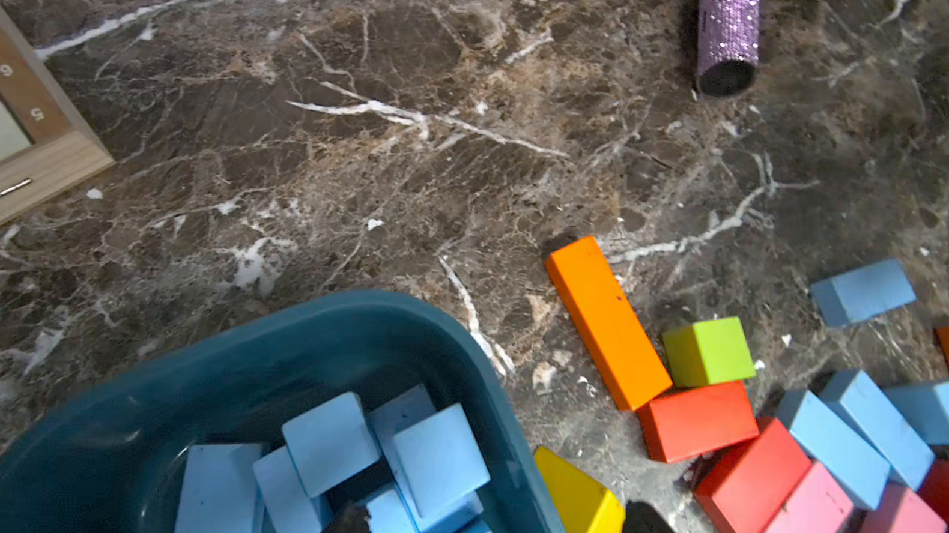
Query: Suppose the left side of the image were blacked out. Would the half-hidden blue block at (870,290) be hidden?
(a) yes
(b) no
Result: b
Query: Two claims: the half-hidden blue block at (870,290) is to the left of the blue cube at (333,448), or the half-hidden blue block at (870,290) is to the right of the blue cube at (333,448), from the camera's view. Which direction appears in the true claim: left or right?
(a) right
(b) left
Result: a
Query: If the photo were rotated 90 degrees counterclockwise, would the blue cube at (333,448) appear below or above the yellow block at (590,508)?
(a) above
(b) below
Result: b
